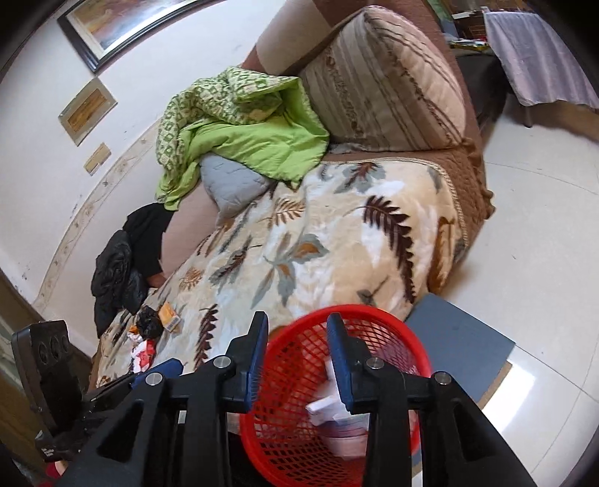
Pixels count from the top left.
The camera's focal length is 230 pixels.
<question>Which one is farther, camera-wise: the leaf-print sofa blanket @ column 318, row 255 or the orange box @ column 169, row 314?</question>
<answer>The orange box</answer>
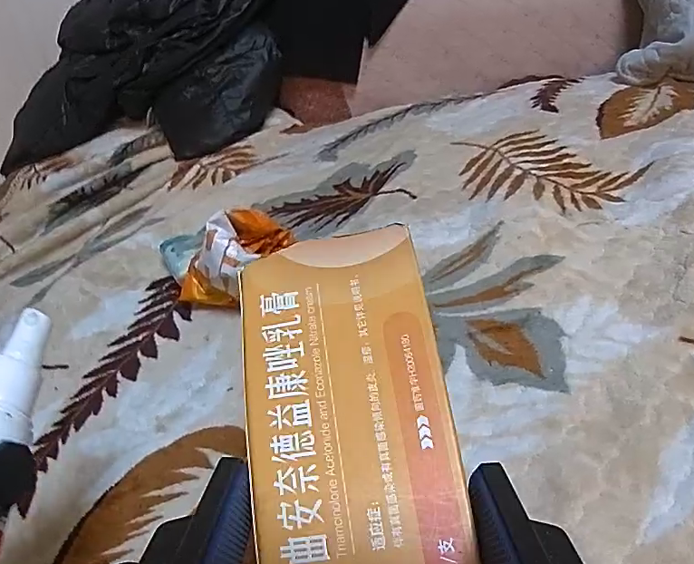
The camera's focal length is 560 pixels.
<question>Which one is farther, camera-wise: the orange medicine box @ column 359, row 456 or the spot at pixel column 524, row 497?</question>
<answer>The spot at pixel column 524, row 497</answer>
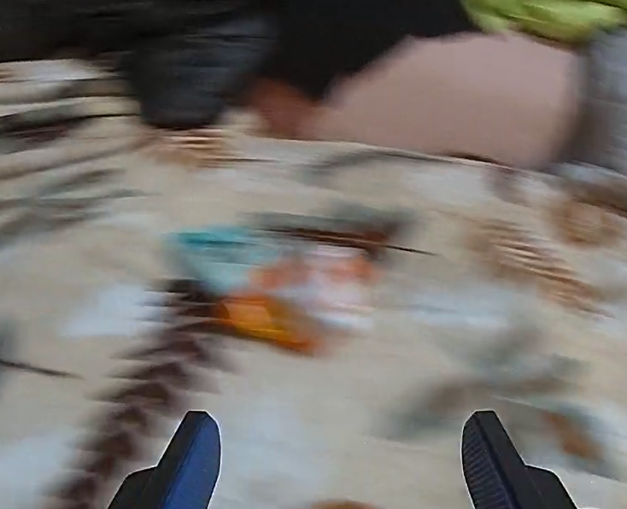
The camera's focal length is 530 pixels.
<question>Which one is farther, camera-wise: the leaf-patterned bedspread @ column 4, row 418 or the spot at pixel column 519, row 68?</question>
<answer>The spot at pixel column 519, row 68</answer>
